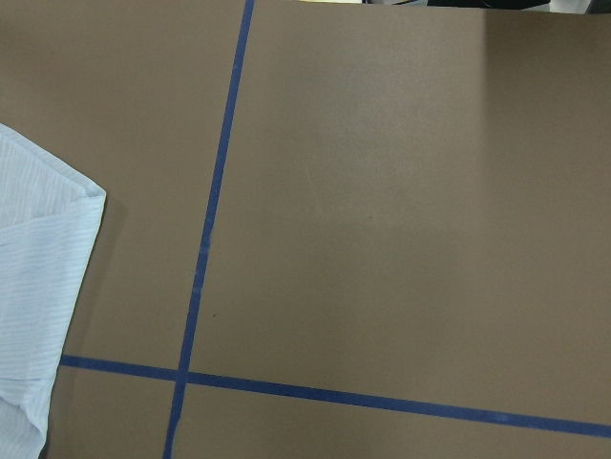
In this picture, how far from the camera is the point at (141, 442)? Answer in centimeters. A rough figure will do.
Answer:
39 cm.
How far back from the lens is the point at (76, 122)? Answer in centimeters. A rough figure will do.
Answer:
47 cm.
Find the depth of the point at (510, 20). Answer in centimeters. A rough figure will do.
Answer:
46 cm.
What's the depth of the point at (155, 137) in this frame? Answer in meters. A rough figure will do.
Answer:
0.46 m.
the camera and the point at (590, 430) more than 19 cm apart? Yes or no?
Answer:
Yes.
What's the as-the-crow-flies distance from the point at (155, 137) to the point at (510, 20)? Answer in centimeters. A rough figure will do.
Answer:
39 cm.
